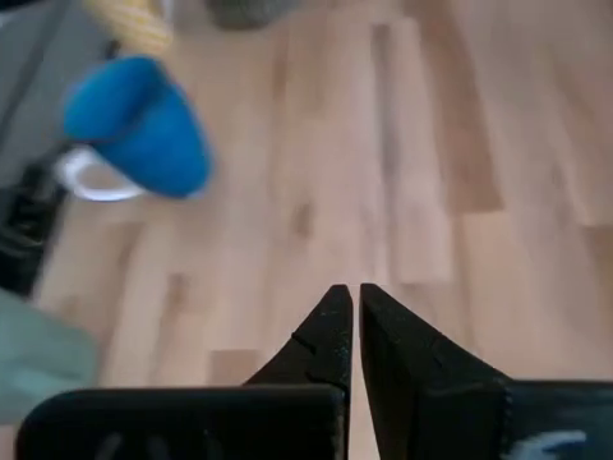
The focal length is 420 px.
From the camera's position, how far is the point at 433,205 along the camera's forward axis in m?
0.312

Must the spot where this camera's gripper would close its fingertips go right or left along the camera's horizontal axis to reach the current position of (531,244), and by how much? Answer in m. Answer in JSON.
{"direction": "right", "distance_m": 0.141}

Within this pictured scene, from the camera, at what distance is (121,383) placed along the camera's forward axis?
314 millimetres

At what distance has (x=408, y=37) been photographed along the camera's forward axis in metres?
0.401

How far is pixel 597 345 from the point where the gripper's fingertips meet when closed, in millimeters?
213

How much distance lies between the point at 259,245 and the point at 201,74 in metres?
0.235

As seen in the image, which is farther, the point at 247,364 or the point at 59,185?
the point at 59,185

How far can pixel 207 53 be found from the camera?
0.474 metres

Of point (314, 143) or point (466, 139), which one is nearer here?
point (466, 139)

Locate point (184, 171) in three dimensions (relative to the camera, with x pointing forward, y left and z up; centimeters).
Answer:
(34.5, 10.0, 4.8)

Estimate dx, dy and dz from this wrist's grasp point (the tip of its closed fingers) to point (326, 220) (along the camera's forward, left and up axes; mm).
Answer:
(222, -3, 27)

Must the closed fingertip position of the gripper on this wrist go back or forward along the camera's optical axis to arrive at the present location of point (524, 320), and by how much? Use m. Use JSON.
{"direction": "forward", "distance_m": 0.149}

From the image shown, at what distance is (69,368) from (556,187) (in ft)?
1.221

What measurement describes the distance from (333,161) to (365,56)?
0.411ft

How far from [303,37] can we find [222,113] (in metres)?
0.121

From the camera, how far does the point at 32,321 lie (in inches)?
10.94

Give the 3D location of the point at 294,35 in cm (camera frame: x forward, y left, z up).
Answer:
(44.7, 1.3, 21.0)

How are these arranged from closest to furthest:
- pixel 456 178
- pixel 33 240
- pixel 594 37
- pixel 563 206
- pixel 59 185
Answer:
pixel 563 206 < pixel 456 178 < pixel 594 37 < pixel 33 240 < pixel 59 185

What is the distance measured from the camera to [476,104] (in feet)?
1.124

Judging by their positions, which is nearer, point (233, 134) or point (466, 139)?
point (466, 139)

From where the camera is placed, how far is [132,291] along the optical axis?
0.350m

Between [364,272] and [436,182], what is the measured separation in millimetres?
92

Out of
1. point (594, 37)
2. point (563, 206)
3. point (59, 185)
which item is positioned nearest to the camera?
point (563, 206)

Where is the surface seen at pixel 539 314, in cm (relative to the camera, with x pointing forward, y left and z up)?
(25.7, -14.7, -5.4)

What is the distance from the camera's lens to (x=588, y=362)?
238 mm

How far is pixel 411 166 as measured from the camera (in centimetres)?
33.3

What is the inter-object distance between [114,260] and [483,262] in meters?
0.305
